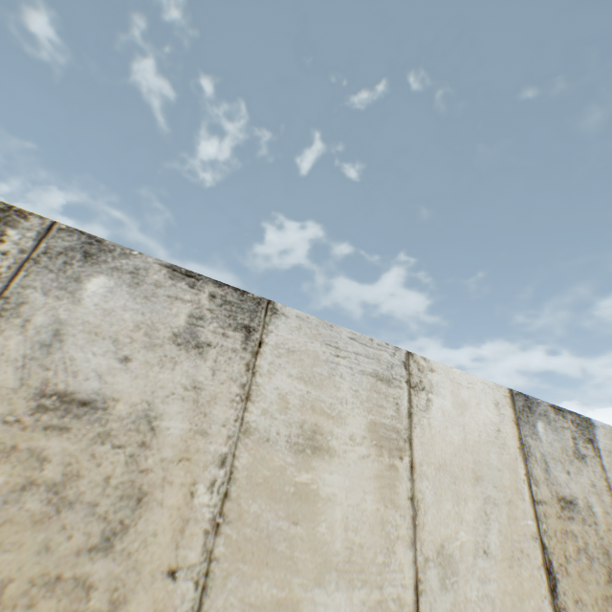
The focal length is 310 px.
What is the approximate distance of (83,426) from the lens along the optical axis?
53.2 inches

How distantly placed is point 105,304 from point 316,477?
4.83 ft

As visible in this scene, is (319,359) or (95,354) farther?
(319,359)

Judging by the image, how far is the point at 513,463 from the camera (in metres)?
2.48

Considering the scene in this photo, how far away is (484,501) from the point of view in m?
2.20

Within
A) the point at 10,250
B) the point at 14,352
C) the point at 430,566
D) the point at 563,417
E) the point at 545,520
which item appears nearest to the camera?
the point at 14,352

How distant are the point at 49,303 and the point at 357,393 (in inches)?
70.6

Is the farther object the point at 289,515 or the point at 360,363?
the point at 360,363

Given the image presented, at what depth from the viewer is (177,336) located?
1.68 m

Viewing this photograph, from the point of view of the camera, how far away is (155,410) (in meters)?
1.50

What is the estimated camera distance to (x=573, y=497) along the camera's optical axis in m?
2.66

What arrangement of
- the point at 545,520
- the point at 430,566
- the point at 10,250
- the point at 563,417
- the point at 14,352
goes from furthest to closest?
the point at 563,417, the point at 545,520, the point at 430,566, the point at 10,250, the point at 14,352

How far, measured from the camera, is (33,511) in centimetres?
118

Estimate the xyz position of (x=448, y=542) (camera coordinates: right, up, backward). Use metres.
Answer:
(0.91, -1.50, -1.94)

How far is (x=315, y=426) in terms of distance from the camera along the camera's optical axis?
6.03 feet

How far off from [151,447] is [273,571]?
2.73 ft

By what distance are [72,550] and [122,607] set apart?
0.30 m

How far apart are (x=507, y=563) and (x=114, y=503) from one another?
249 centimetres

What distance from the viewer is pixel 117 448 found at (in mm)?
1374

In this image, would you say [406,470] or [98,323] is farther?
[406,470]

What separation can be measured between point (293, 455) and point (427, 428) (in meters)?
1.09

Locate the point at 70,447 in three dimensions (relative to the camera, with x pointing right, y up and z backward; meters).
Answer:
(-1.01, -0.60, -1.30)

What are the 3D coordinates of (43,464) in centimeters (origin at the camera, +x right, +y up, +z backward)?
(-107, -64, -125)
